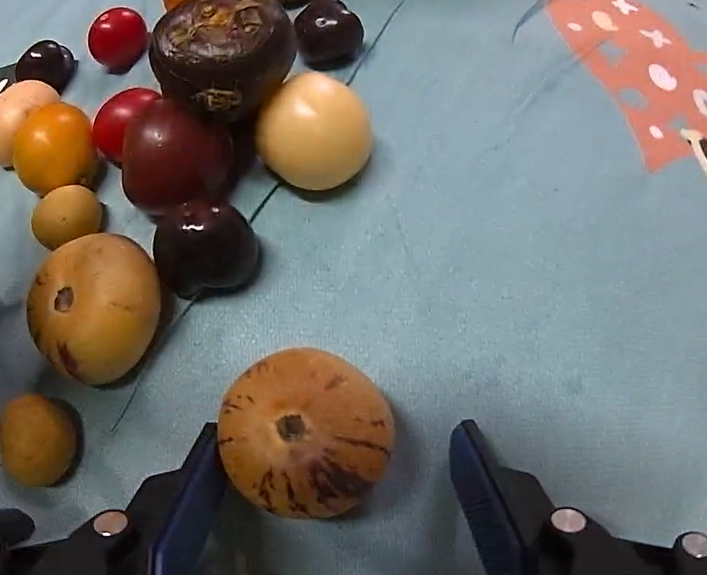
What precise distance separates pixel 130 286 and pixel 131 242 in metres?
0.02

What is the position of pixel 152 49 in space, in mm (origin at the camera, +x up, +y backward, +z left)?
(74, -120, 60)

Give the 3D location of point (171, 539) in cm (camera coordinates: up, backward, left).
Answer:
(-4.4, -7.0, 3.2)

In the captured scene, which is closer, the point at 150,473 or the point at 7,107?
the point at 150,473

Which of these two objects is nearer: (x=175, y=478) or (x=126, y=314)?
(x=175, y=478)

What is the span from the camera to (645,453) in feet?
0.38

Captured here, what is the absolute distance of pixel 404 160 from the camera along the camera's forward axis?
0.530ft

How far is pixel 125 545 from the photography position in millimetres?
65

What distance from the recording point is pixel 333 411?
95 millimetres

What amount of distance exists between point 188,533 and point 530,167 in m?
0.16

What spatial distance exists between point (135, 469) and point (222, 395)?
3.6 centimetres

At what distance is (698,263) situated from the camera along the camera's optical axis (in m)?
0.14

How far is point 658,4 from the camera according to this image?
20.4 cm

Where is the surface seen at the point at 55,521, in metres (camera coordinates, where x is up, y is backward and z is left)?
(-0.073, -0.112, 0.095)

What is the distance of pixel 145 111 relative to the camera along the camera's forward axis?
135mm

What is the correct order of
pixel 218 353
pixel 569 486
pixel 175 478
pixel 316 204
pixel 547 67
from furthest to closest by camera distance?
pixel 547 67 → pixel 316 204 → pixel 218 353 → pixel 569 486 → pixel 175 478

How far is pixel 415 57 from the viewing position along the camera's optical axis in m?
0.18

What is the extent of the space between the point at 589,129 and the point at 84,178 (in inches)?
7.89

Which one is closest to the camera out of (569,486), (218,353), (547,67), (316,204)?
(569,486)

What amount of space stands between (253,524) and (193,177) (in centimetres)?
10.4

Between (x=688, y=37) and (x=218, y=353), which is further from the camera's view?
(x=688, y=37)

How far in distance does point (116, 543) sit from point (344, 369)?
0.06 m

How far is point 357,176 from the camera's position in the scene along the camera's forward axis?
15.9cm
